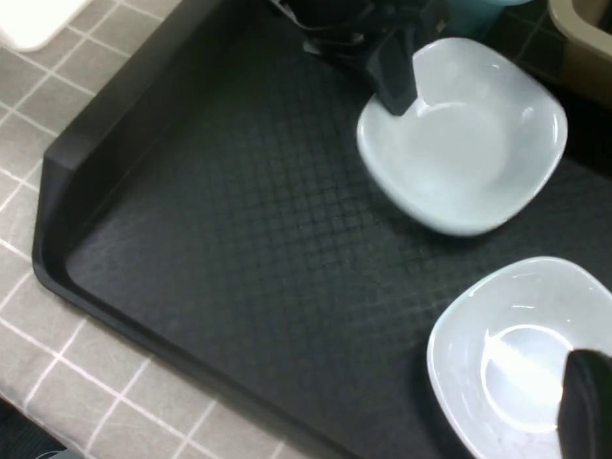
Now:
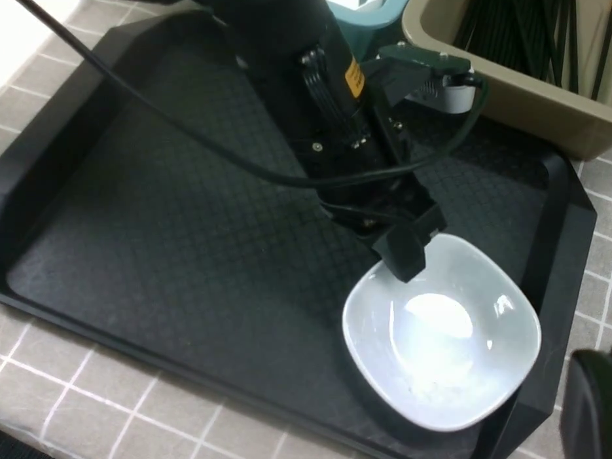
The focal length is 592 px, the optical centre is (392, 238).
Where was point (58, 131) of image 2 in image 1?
[133, 101]
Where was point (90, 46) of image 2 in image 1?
[173, 3]
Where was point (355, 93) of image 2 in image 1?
moved
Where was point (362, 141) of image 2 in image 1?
moved
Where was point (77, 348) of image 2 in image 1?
[133, 354]
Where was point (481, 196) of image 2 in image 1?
out of view
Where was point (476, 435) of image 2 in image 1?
out of view
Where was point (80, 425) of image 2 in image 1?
[128, 444]
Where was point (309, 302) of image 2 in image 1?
[394, 330]
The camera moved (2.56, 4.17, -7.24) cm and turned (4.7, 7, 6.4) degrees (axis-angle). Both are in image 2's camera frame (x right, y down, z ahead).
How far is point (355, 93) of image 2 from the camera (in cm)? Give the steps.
Match in image 1: it moved, so can't triangulate
Depth by eye ≈ 31.7 cm
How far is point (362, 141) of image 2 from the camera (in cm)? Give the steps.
Match in image 1: it moved, so can't triangulate
Depth by eye ≈ 32.7 cm
